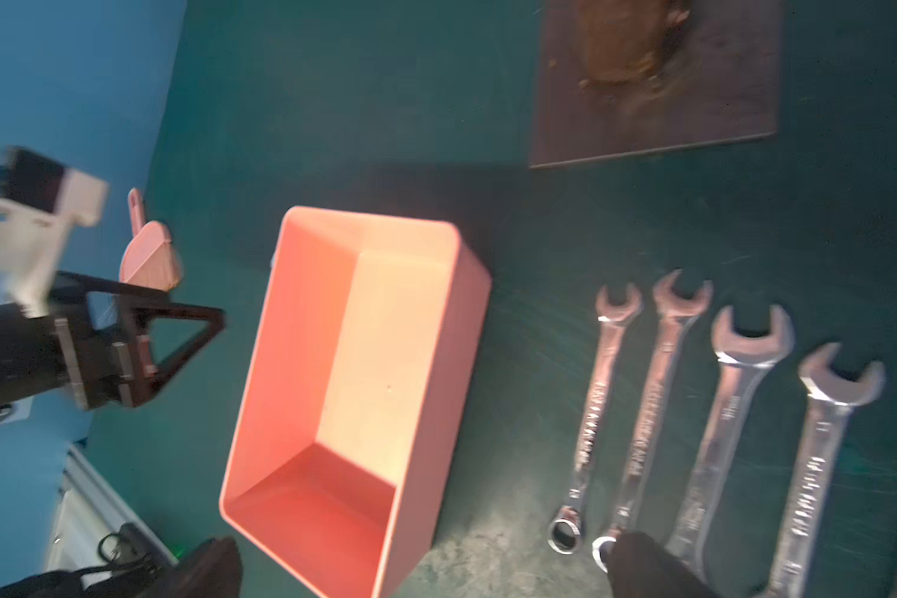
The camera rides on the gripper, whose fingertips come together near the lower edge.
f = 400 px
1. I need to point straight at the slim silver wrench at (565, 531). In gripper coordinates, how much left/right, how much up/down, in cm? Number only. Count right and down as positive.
9.5, 13.0
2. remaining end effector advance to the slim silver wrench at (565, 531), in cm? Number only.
12.5
